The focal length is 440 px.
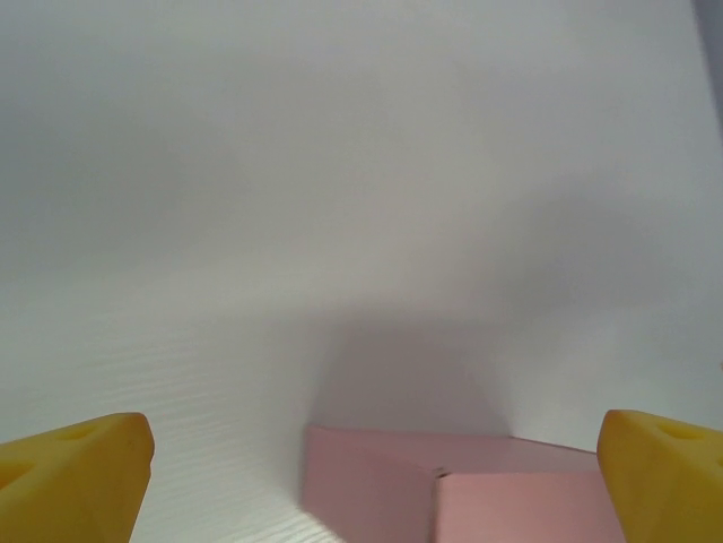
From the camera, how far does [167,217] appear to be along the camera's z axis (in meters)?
0.205

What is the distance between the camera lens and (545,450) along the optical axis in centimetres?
24.4

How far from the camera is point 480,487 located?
0.148 metres

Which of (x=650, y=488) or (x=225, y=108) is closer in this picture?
(x=650, y=488)

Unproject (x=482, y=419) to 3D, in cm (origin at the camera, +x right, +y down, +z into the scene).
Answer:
(8.1, 9.6, 28.7)

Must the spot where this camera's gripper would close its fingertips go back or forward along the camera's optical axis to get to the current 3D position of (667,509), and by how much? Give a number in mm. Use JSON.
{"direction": "back", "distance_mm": 20}

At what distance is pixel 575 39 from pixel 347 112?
0.965ft

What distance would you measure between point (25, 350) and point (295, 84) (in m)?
0.184

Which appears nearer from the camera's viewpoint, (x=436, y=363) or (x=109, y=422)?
(x=109, y=422)

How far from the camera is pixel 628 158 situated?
1.439 feet

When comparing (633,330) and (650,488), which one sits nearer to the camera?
(650,488)

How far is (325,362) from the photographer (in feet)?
0.773

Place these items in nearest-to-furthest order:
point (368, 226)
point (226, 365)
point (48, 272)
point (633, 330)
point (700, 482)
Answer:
point (700, 482) < point (48, 272) < point (226, 365) < point (368, 226) < point (633, 330)

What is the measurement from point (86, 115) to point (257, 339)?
4.97 inches

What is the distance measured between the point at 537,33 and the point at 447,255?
9.53 inches

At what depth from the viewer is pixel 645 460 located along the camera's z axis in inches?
3.09

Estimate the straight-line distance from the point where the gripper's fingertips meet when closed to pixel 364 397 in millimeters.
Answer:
155

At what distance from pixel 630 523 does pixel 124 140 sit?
0.223 meters

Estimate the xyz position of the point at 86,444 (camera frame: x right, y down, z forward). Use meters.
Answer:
(-0.047, 0.030, 0.076)

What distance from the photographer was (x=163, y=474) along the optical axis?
188mm

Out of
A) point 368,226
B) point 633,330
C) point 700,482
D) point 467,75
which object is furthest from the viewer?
point 633,330

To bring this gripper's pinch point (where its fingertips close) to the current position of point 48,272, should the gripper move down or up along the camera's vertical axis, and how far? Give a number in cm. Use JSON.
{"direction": "up", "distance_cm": 3.4}

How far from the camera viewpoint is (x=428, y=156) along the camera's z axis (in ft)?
0.972

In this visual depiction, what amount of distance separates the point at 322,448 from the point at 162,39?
213 millimetres

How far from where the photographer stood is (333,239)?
24.9cm

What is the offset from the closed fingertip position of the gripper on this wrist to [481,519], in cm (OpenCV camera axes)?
(3.9, 4.8, 5.3)

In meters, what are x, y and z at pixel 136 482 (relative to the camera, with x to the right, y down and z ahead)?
(-0.045, 0.043, 0.089)
